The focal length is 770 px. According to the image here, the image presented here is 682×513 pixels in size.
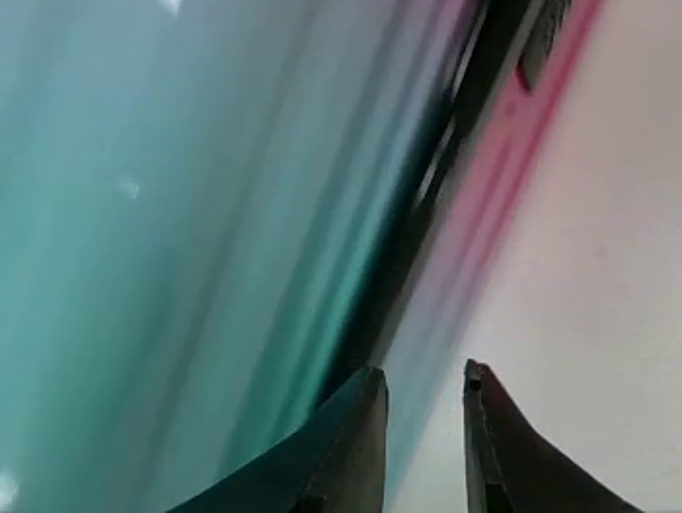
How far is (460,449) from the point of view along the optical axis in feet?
0.94

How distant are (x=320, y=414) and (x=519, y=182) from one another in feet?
0.65

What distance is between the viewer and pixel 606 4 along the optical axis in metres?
0.30

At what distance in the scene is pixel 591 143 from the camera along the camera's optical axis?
0.29 m

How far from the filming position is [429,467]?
29.0 centimetres

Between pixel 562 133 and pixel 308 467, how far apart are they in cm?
23.3

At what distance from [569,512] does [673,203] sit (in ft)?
0.74

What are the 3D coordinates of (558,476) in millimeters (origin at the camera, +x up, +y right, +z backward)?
(-26, 25, -86)

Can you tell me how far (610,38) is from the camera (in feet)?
0.97

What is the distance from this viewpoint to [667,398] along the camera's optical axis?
0.26 m

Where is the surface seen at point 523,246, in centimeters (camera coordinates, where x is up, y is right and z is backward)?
(0.4, 7.1, -29.3)

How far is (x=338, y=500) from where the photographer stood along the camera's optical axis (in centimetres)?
9.7

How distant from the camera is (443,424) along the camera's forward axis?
29.1 cm

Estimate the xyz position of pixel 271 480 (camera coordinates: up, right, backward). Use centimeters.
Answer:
(-2.6, -0.8, -9.1)

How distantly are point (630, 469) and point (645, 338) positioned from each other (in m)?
0.05

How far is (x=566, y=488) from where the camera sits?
0.272 ft
